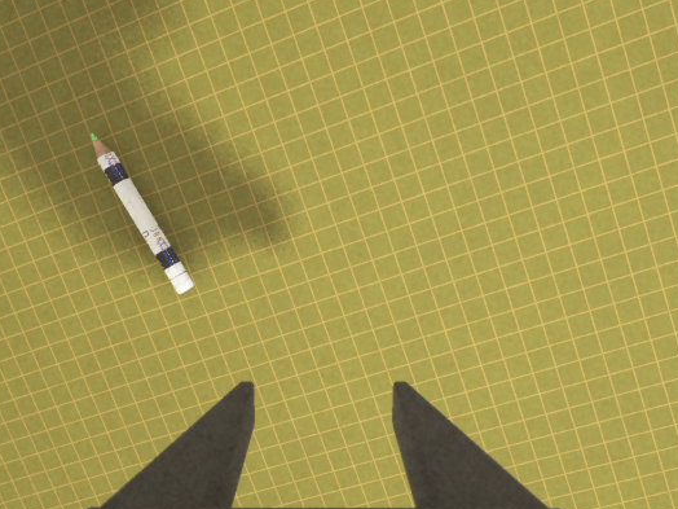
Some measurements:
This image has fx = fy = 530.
the pen near (142,216) z distance from camera - 308 mm.
point (403,49) depth from viewpoint - 290 mm.
viewer distance to point (290,143) - 304 mm.
